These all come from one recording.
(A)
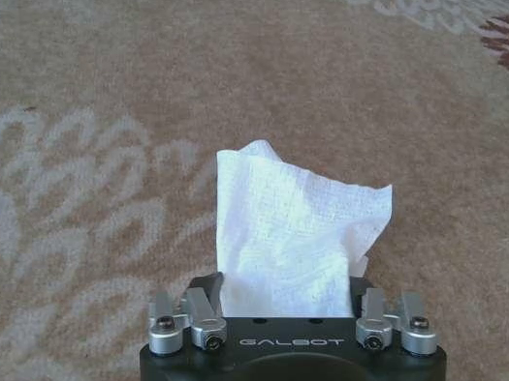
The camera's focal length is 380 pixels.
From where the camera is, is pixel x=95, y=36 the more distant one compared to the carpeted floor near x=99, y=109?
Yes
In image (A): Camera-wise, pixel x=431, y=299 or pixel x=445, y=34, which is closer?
Of pixel x=431, y=299 and pixel x=445, y=34, the lower depth value goes to pixel x=431, y=299.
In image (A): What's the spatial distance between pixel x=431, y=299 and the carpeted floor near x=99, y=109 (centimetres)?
The distance from pixel x=431, y=299 to the carpeted floor near x=99, y=109 is 29.0 cm.
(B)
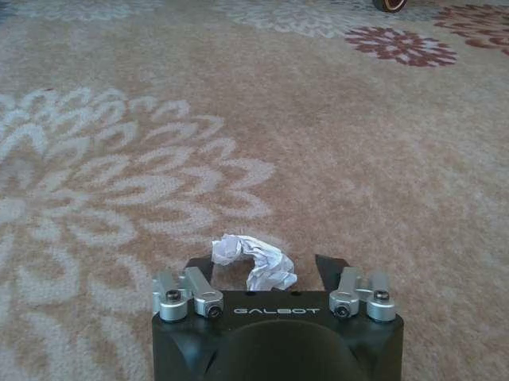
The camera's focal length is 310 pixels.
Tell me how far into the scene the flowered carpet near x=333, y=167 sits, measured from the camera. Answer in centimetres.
The z-distance from the camera to the flowered carpet near x=333, y=167 is 31.3 cm.
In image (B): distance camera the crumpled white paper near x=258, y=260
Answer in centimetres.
In camera coordinates, the crumpled white paper near x=258, y=260 has a depth of 20.9 cm.
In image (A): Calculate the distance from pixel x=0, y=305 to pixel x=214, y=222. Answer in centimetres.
Measured in 3D, the distance from pixel x=0, y=305 to pixel x=214, y=222 is 13.0 cm.
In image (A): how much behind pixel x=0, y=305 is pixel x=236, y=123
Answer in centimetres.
The distance from the camera to pixel x=236, y=123 exceeds that to pixel x=0, y=305 by 11.8 cm.
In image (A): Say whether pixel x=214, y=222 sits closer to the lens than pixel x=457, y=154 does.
Yes
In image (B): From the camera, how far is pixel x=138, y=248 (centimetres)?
In camera coordinates, pixel x=138, y=248 has a depth of 23.0 cm.
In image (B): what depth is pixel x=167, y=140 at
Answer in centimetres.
Pixel x=167, y=140 has a depth from the camera of 32.9 cm.
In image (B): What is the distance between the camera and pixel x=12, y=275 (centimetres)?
The depth at pixel x=12, y=275 is 20.8 cm.
